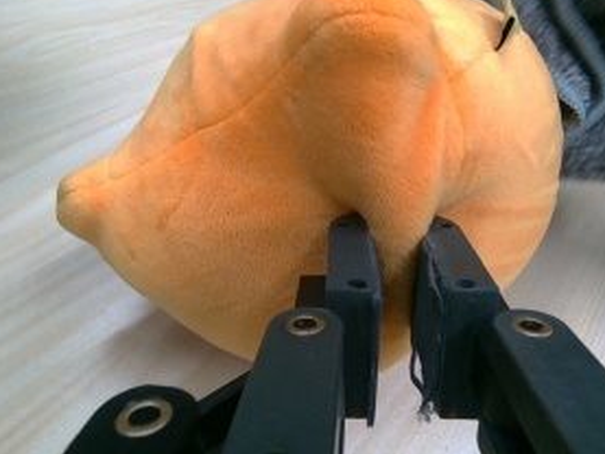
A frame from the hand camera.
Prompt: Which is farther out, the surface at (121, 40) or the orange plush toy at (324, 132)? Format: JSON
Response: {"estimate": "surface at (121, 40)"}

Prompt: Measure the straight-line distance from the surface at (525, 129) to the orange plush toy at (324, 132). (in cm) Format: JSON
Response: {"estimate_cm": 4.8}

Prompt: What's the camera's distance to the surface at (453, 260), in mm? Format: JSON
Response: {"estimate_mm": 84}

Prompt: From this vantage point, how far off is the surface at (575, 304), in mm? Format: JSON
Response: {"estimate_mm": 209}

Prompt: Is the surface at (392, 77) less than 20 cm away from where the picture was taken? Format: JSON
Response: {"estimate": true}

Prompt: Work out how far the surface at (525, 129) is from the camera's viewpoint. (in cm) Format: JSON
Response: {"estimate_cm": 10.4}

